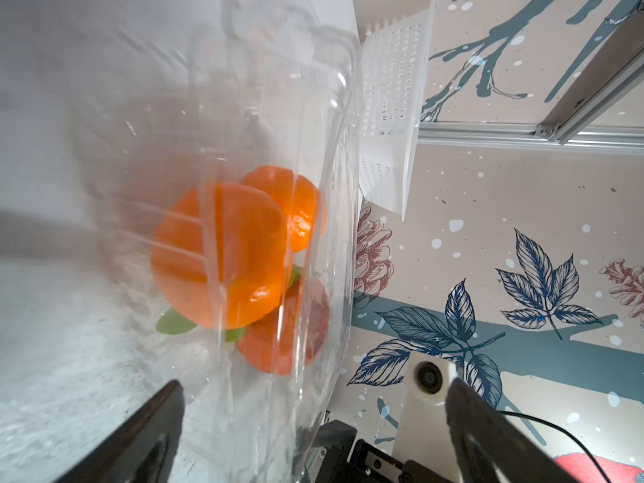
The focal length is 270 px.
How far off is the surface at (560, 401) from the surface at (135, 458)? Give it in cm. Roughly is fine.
77 centimeters
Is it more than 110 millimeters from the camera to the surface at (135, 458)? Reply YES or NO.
NO
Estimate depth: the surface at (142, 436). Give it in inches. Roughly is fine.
3 inches
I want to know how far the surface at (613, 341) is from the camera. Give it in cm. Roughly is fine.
55 centimeters
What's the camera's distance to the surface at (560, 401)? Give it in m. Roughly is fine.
0.57 meters
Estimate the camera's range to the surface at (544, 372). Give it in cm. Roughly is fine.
58 centimeters
